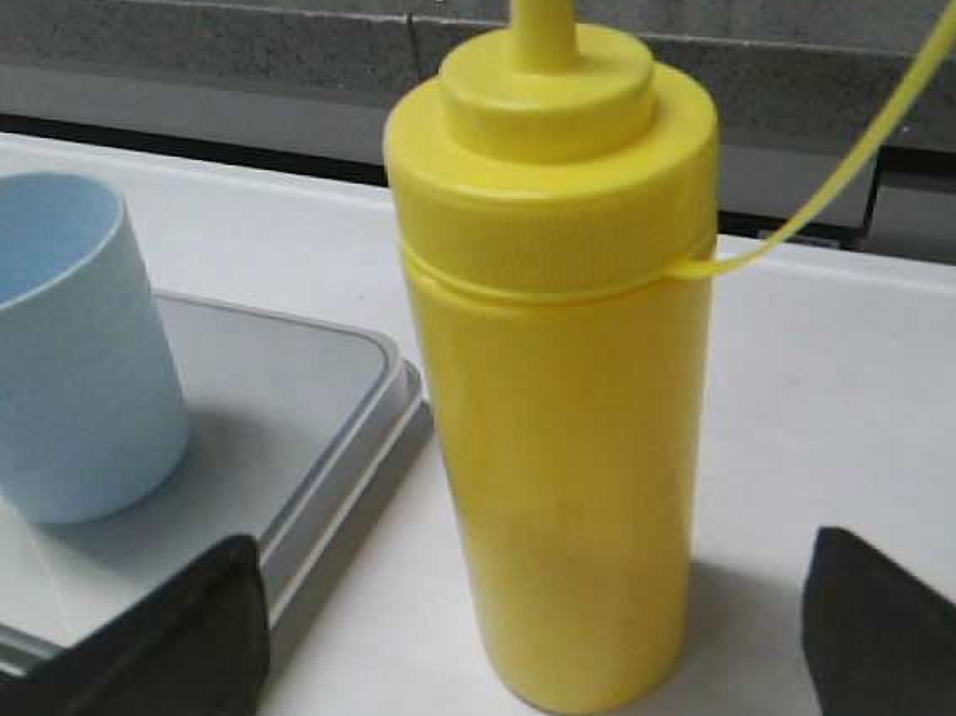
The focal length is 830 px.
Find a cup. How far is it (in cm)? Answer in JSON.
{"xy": [95, 425], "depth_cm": 22.7}
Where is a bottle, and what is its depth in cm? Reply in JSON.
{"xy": [552, 160], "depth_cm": 13.6}
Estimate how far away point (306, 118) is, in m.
0.488
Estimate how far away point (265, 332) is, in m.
0.326
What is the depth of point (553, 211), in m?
0.132
